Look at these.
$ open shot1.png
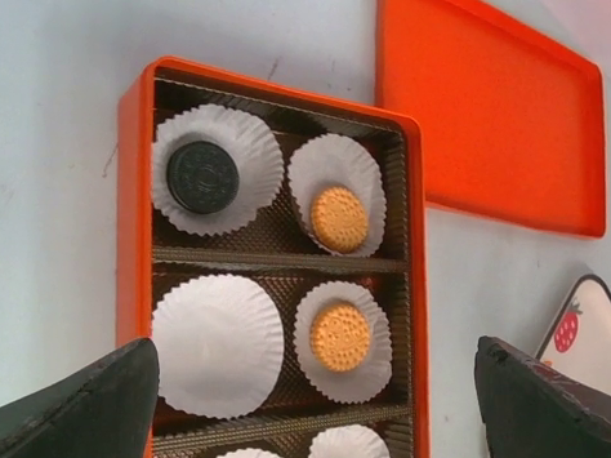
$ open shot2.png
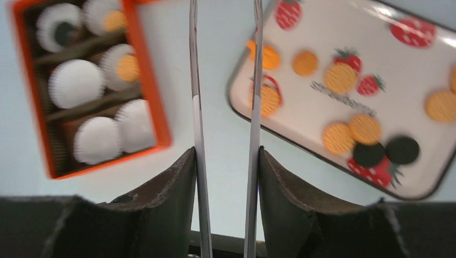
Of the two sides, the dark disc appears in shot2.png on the right.
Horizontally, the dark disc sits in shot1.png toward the left.
